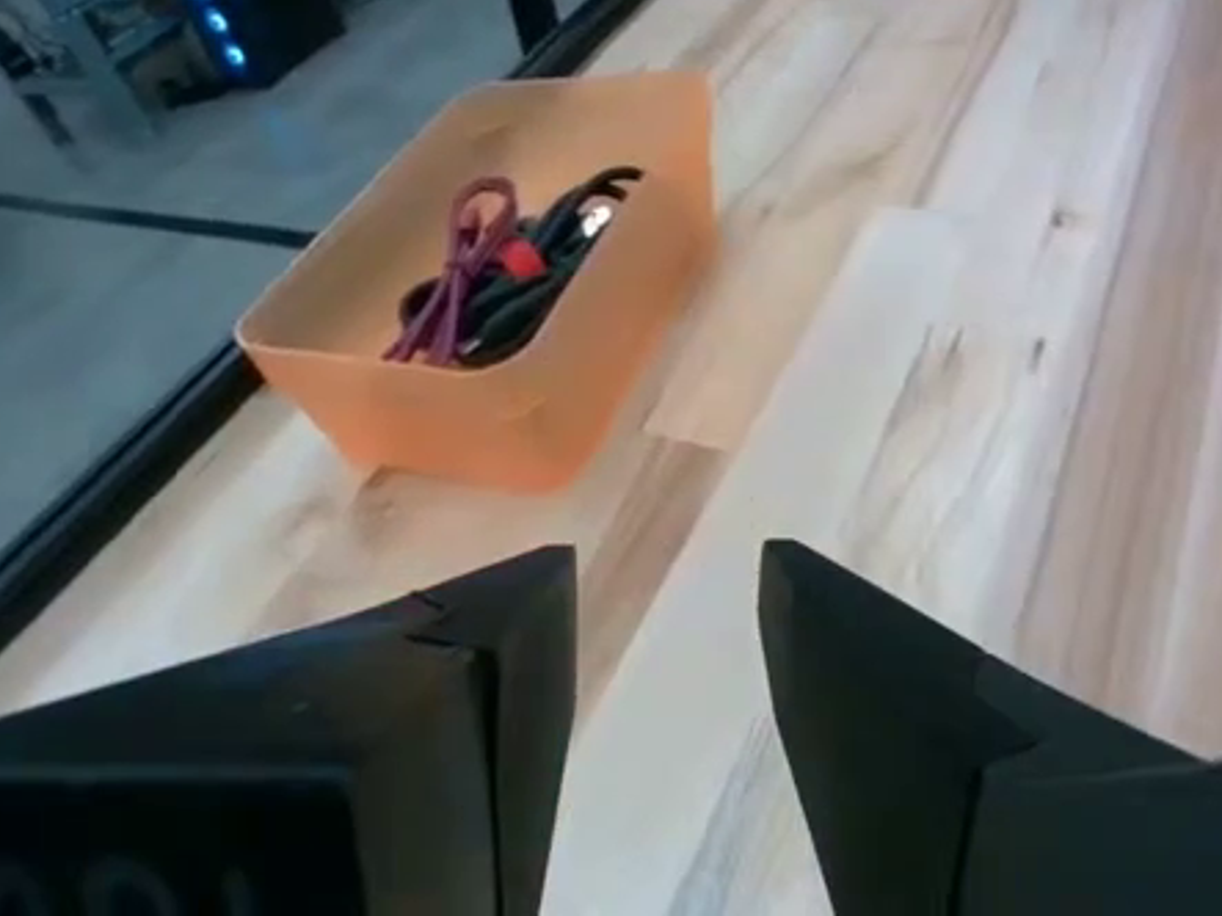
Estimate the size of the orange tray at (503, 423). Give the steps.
Actual size ≈ 20.7 cm
Edges: (349, 456), (707, 88)
Apparent size = √((707 − 349)² + (456 − 88)²) = 513 px
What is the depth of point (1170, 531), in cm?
24.7
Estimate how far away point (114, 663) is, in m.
0.32
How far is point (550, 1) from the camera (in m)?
0.65
